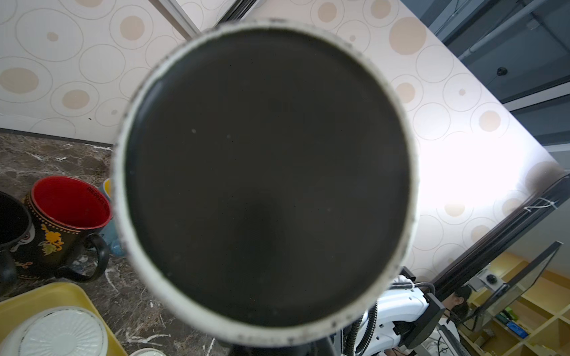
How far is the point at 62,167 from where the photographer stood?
0.50m

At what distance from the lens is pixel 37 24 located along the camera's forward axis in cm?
41.4

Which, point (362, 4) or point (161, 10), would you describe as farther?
point (362, 4)

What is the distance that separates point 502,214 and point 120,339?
3.211 ft

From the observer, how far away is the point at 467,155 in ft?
2.23

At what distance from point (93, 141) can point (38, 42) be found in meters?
0.31

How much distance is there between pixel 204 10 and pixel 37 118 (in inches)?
19.43

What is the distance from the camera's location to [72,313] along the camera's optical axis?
253 millimetres

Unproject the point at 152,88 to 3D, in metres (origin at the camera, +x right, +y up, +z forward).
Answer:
(-0.033, 0.021, 0.055)

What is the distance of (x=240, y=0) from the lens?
714mm

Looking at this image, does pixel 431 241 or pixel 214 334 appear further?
pixel 431 241

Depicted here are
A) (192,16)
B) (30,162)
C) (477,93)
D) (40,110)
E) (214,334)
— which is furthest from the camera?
(477,93)

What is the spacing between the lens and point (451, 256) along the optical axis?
692 millimetres

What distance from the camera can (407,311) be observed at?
38.0 cm

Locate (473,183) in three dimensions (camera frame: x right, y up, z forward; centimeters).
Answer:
(55.8, -1.7, 68.0)

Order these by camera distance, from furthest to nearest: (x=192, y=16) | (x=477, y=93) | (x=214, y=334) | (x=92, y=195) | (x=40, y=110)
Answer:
(x=477, y=93)
(x=192, y=16)
(x=40, y=110)
(x=92, y=195)
(x=214, y=334)

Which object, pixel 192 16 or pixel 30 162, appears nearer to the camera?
pixel 30 162

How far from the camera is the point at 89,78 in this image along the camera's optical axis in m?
0.55

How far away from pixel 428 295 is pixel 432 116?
501mm

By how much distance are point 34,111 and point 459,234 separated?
3.808 ft

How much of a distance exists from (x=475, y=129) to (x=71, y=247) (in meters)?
0.97

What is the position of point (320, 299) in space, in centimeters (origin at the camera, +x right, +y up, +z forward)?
(0.8, -2.6, 5.0)

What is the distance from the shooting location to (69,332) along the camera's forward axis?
24.0 cm
